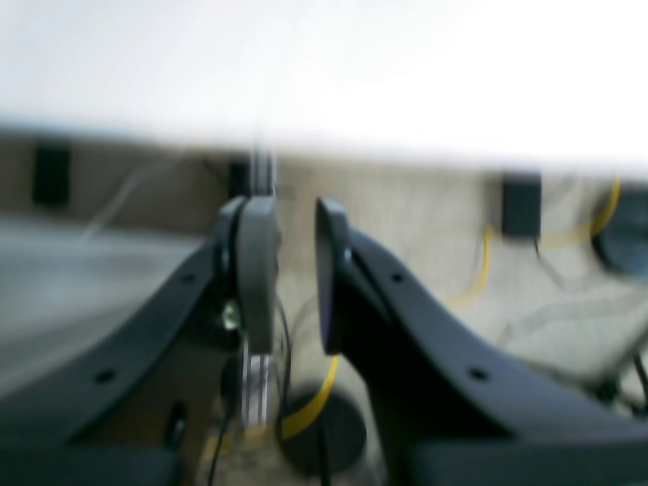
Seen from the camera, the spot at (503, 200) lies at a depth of 942 mm.
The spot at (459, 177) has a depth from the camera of 945 mm.
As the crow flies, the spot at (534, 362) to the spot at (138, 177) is 1088 mm.
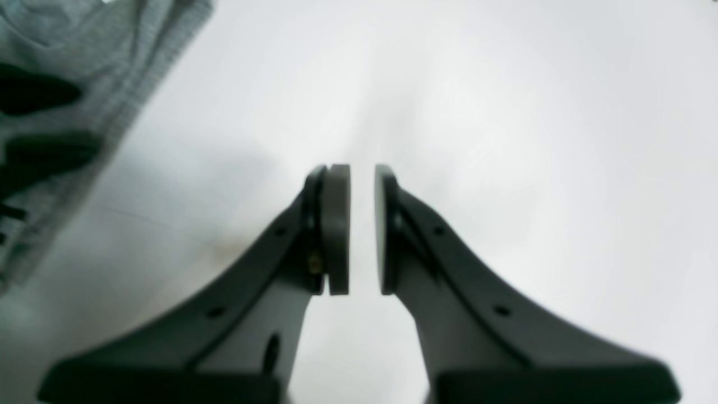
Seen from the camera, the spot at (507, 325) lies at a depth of 53 mm.
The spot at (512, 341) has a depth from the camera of 50 mm.
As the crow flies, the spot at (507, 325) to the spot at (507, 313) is 4 mm.
